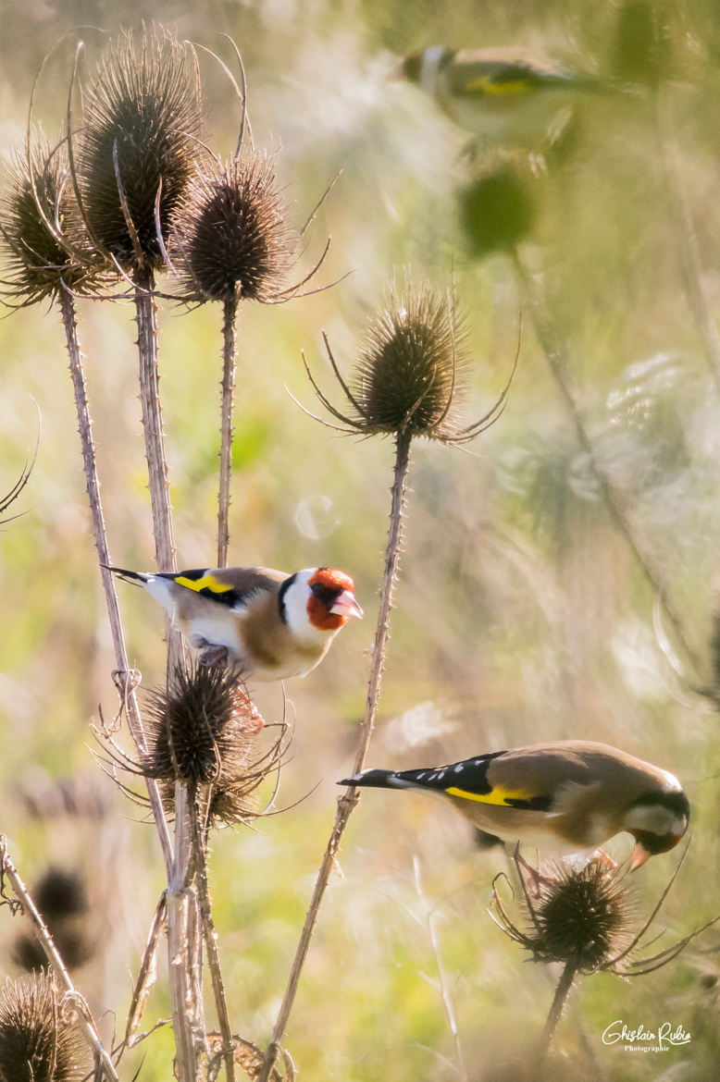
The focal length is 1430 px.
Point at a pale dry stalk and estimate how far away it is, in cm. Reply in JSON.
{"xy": [594, 465], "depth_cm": 60.5}
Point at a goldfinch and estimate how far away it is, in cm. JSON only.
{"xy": [559, 795], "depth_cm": 46.9}
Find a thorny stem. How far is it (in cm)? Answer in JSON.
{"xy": [103, 562], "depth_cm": 46.2}
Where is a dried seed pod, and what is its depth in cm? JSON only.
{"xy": [138, 144], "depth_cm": 47.5}
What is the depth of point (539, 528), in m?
0.667
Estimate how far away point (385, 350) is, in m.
0.484
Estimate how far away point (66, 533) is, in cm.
69.0
